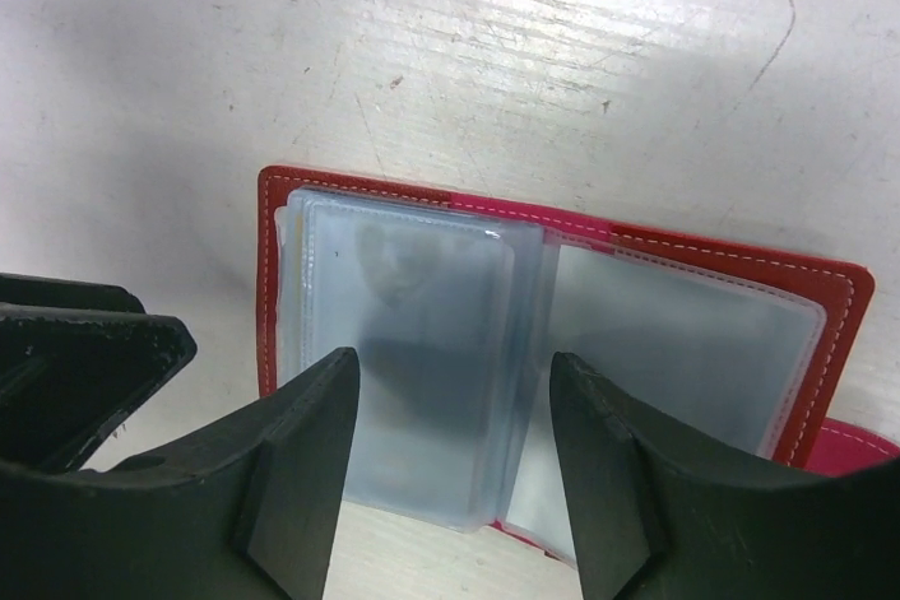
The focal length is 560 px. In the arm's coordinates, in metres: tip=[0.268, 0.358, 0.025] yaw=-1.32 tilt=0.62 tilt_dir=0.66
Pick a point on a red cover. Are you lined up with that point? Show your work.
Red cover: at (834, 282)
Where the gripper would land if it went straight down: (455, 357)
Offset right in the image ≈ 0.091 m
Offset up in the image ≈ 0.026 m
Image right, in the arm's axes = (cos(yaw), sin(yaw)) = (cos(-1.32), sin(-1.32)) = (0.248, -0.969)
Image up, in the arm's axes = (-sin(yaw), cos(yaw)) = (0.969, 0.248)
Move = offset right * image right + offset up * image up = 0.091 * (0.248, -0.969) + 0.026 * (0.969, 0.248) = (0.048, -0.082) m
Target = tip + move = (0.268, 0.358) + (0.048, -0.082) = (0.316, 0.276) m
Distance to move = sqrt(0.048^2 + (-0.082)^2) = 0.095 m
Lined up (within 0.02 m)? 0.095 >= 0.02, so no
